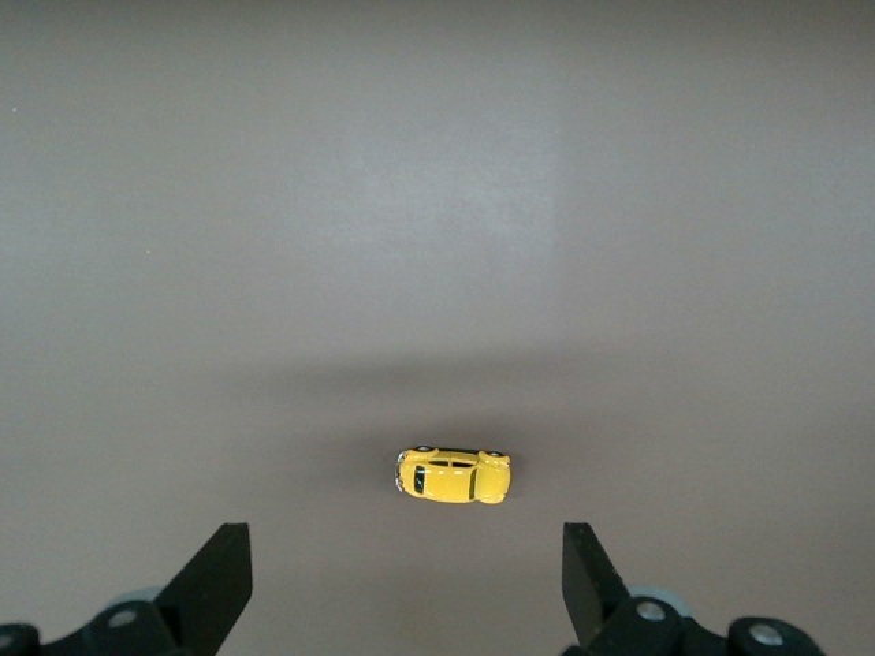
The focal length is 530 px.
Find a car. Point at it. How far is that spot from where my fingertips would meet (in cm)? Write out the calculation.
Where the fingertips would meet: pixel (408, 534), depth ~ 16.4 cm
Car: pixel (435, 474), depth ~ 48.3 cm
Ahead = object depth - fingertip depth = 48.3 - 16.4 = 31.9 cm
Right of the fingertips ~ 0.5 cm
Down from the fingertips ~ 6.6 cm
Distance = sqrt(ahead**2 + right**2 + down**2) = sqrt(31.9**2 + 0.5**2 + 6.6**2) = 32.6 cm
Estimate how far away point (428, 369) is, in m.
0.508
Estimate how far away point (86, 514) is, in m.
0.523
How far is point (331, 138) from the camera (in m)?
0.482
